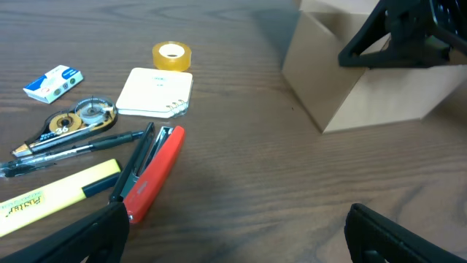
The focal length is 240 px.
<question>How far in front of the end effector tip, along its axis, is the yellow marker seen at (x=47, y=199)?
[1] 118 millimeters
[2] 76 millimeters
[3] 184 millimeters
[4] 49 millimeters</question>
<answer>2</answer>
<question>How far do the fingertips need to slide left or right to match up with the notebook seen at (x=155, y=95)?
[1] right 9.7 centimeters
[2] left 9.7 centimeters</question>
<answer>2</answer>
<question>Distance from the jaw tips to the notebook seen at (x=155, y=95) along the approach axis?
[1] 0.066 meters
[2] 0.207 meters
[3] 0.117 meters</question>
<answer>2</answer>
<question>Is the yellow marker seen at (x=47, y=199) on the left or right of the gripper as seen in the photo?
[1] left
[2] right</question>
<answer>1</answer>
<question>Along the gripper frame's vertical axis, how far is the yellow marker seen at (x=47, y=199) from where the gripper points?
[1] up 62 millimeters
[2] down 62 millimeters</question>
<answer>2</answer>
